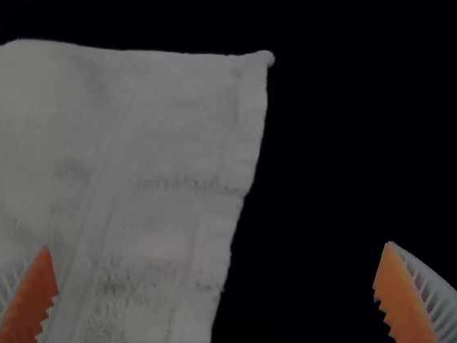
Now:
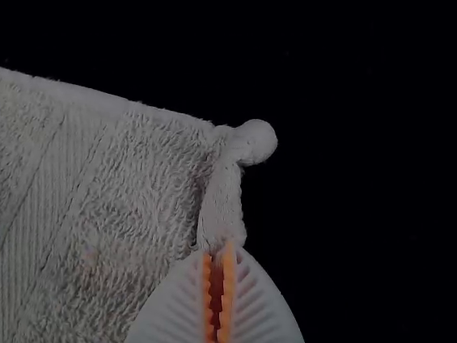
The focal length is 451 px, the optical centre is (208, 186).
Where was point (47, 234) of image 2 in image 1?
[145, 119]
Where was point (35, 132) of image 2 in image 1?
[130, 75]
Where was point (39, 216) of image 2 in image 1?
[139, 112]
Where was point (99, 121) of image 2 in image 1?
[165, 65]
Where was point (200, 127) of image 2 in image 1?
[218, 59]
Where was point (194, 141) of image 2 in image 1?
[216, 65]
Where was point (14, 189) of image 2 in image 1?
[123, 103]
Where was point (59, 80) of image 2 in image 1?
[137, 50]
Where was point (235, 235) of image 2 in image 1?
[241, 100]
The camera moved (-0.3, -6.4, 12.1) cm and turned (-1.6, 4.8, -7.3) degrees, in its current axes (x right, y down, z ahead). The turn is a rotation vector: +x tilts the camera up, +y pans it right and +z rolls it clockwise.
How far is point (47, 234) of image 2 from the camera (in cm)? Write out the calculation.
Match in image 1: (145, 119)
Lens distortion: too large to triangulate
Estimated depth ≈ 12.4 cm
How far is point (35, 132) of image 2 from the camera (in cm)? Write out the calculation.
Match in image 1: (130, 75)
Lens distortion: too large to triangulate
Estimated depth ≈ 13.8 cm
